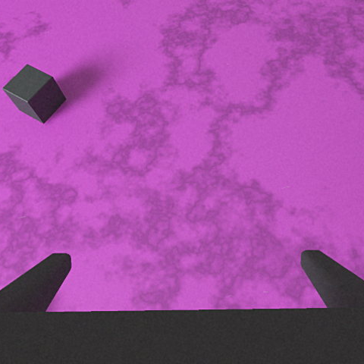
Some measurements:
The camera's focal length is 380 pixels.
> Which is closer to the camera if you compare the cube at (34, 93) and pixel (272, 237)?
pixel (272, 237)
> Pixel (86, 167) and pixel (354, 264): which of them is farther from the lens?
pixel (86, 167)
> How far off is pixel (86, 167) from the cube at (34, 93) (inches)?
2.5in
